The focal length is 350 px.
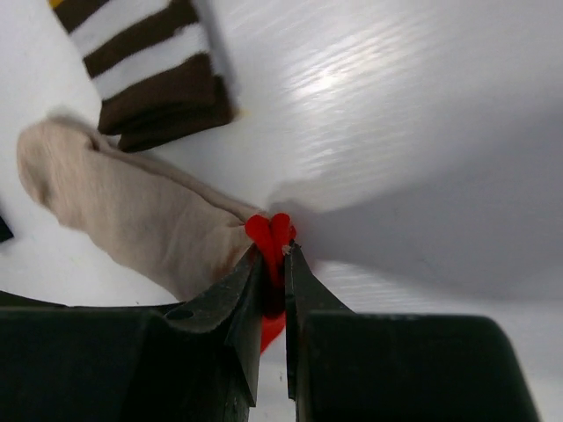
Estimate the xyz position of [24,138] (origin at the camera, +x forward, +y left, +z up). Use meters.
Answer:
(0.204, 0.158, 0.042)

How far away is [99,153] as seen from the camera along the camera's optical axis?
7.19 inches

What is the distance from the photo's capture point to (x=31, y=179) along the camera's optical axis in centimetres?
21.8

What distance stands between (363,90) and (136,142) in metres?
0.107

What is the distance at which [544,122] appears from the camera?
0.092m

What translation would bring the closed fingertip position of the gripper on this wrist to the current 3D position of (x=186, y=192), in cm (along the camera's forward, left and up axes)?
(1.7, 4.4, 2.7)

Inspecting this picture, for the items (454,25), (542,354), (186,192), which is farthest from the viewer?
(186,192)

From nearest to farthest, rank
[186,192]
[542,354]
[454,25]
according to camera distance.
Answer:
[454,25], [542,354], [186,192]

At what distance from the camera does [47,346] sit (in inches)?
1.26

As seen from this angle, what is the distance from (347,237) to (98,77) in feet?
0.434

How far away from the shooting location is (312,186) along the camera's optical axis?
13.7 cm

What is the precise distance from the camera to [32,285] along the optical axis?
14.08 inches

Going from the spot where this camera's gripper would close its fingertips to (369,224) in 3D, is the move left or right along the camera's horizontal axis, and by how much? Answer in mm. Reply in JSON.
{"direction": "right", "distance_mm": 36}

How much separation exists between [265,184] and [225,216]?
0.087 ft

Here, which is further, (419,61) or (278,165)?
(278,165)

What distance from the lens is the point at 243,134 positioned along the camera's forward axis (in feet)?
0.468

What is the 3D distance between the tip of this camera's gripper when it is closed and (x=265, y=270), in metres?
0.028

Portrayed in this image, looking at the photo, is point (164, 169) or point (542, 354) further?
point (164, 169)

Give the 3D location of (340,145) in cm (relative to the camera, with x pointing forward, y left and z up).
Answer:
(12.4, -1.9, 2.3)

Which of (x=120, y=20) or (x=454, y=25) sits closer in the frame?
(x=454, y=25)

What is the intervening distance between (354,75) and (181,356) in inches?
3.93

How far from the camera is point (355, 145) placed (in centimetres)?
12.1

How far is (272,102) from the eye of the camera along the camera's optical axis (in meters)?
0.130

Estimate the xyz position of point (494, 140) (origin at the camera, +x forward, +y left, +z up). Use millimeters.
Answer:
(100, -60, 20)

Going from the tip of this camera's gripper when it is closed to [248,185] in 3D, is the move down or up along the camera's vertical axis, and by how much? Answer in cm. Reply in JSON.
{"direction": "up", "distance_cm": 2.9}

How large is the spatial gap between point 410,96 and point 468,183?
33mm
